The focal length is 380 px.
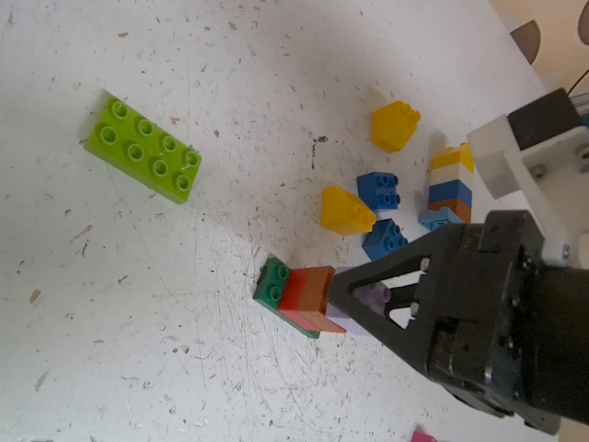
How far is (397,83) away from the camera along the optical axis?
434 mm

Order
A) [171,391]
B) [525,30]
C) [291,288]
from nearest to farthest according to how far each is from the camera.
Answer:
[171,391] → [291,288] → [525,30]

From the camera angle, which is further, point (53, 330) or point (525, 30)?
point (525, 30)

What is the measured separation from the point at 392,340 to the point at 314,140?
7.47 inches

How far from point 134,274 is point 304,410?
0.531 ft

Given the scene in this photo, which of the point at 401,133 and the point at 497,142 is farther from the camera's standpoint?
the point at 401,133

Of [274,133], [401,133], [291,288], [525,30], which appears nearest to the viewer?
[291,288]

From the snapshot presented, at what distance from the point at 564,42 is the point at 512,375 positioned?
0.758m

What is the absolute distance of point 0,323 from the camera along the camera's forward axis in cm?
15.8

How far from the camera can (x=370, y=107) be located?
393 millimetres

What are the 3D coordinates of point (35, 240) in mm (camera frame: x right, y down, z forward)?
(-130, 9, 174)

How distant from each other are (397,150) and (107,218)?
291 mm

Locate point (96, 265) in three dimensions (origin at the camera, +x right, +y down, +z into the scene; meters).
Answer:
(-0.108, 0.023, 0.193)

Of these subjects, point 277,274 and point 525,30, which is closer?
point 277,274

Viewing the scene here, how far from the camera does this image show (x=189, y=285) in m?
0.230

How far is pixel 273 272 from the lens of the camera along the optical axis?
0.874 feet

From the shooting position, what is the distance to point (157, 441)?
201mm

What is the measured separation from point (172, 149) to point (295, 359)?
166mm

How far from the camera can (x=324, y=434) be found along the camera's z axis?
0.956 feet

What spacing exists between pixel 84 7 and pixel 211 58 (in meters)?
0.084

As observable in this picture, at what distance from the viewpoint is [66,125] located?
0.193 metres

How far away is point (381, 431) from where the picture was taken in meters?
0.339

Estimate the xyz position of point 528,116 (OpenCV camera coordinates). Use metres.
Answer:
(0.116, -0.048, 0.216)
